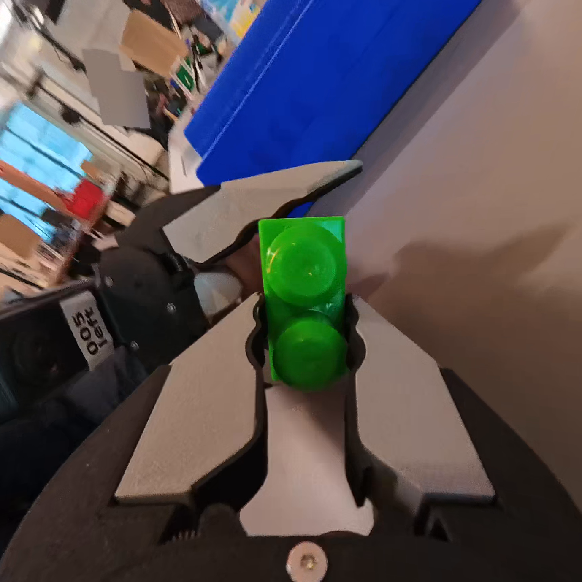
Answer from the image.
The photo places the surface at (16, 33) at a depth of 497cm.
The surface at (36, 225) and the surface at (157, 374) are 590cm apart.
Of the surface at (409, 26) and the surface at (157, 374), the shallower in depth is the surface at (157, 374).
